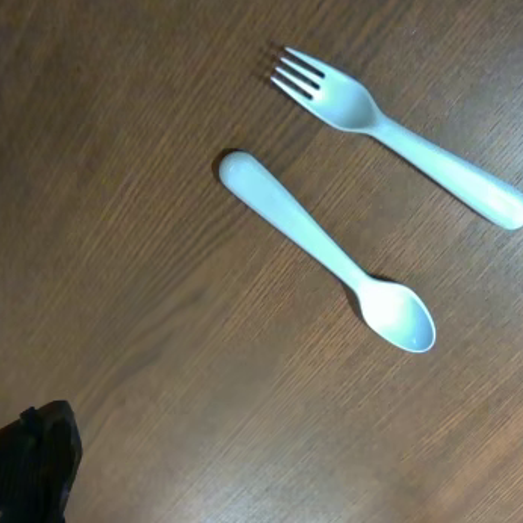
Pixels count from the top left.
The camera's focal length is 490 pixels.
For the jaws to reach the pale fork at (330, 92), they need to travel 7 mm to the right, 40 mm up and 189 mm forward.
